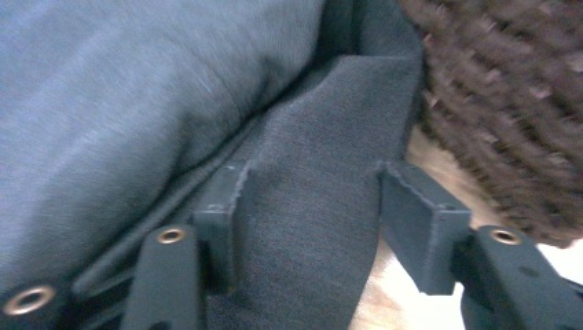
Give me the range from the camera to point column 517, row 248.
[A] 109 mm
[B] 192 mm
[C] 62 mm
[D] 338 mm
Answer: C
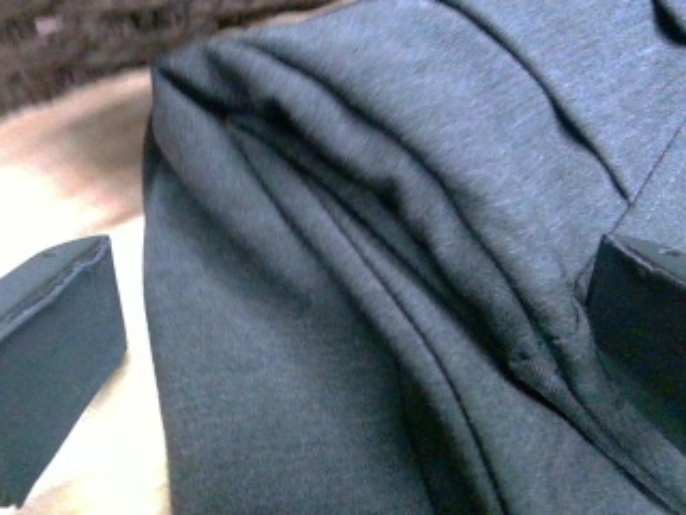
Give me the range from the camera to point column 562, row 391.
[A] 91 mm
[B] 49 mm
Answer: A
